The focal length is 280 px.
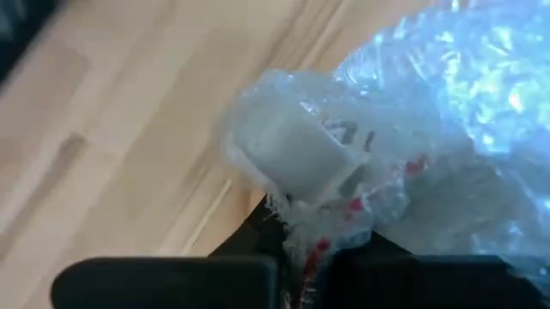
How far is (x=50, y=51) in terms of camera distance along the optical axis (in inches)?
9.03

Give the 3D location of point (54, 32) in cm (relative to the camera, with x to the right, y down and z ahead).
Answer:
(-18.4, -10.3, 23.0)

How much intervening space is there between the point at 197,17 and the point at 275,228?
24.0cm

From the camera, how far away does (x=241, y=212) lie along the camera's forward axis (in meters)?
0.252

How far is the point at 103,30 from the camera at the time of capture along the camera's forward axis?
0.236 meters

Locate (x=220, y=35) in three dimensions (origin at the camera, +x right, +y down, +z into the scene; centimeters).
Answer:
(-5.0, -11.0, 25.3)

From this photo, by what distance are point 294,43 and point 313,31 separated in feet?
0.074

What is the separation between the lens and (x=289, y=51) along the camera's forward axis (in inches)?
10.35

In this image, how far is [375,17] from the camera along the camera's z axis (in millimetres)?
276

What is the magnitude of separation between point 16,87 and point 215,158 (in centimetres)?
16.9

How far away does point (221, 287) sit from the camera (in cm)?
3.4

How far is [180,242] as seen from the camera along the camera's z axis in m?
0.243

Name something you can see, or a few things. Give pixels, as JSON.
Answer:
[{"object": "bubble wrap", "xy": [322, 232]}, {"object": "white mug", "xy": [292, 154]}]

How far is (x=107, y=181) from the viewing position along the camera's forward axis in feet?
0.769

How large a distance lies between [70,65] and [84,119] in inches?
1.85
